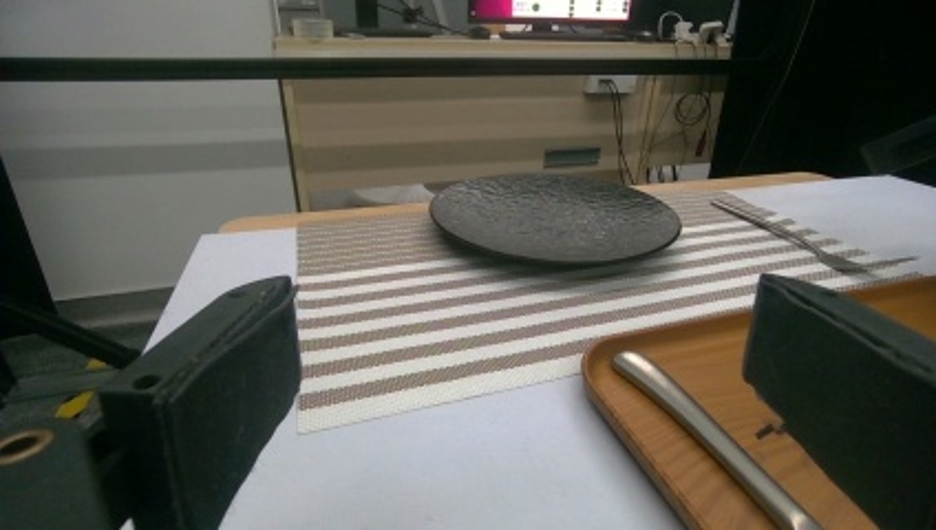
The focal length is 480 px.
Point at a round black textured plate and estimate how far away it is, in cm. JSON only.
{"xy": [564, 219], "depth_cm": 42.6}
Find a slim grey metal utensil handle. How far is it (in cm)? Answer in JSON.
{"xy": [634, 367], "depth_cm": 24.1}
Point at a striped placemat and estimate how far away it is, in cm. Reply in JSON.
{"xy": [440, 325], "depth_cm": 28.5}
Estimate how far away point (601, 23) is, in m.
1.761
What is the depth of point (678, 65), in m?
1.258
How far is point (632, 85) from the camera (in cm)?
157.5
